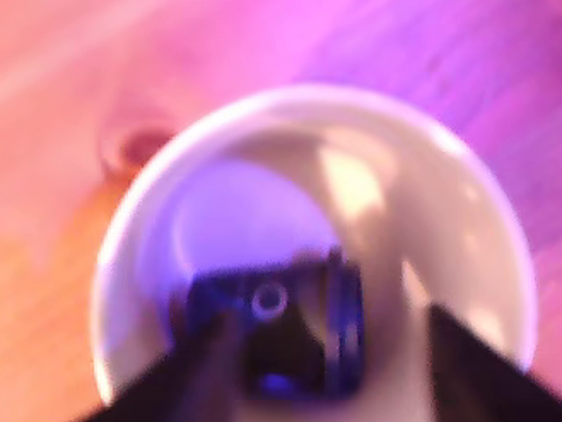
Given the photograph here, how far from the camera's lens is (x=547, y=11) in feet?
0.758

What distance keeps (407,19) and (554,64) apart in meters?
0.048

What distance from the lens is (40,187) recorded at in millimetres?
217

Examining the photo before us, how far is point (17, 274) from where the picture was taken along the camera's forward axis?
218mm

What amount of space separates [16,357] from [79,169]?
0.055 m

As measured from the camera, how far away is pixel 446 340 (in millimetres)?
115

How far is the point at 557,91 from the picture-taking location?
0.234m

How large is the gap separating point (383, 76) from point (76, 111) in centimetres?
8.9

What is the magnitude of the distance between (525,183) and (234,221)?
89 millimetres

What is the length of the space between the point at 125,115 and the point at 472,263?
0.105 m

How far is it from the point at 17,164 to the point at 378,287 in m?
0.105

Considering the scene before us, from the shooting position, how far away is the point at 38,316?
0.220 m

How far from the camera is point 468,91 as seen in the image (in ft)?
0.754

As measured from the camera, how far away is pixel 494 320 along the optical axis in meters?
0.160

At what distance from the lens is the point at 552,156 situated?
0.772 feet

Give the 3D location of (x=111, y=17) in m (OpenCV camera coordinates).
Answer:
(-0.047, -0.054, 0.215)

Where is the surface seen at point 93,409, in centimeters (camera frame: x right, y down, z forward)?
(-5.3, 5.5, 22.4)

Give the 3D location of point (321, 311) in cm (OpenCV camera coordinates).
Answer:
(1.0, 2.5, 19.6)
